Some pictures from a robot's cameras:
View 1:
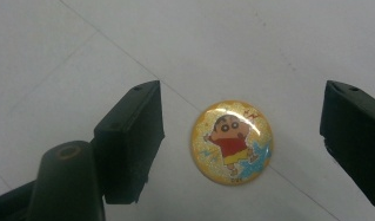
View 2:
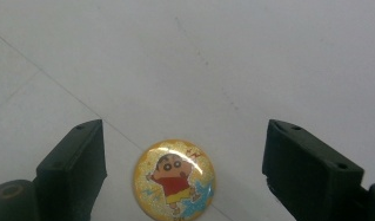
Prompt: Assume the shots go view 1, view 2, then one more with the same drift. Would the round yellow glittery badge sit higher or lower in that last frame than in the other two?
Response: Lower.

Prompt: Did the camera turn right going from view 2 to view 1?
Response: No.

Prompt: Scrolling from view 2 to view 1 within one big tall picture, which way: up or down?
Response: Down.

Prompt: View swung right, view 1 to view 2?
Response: Yes.

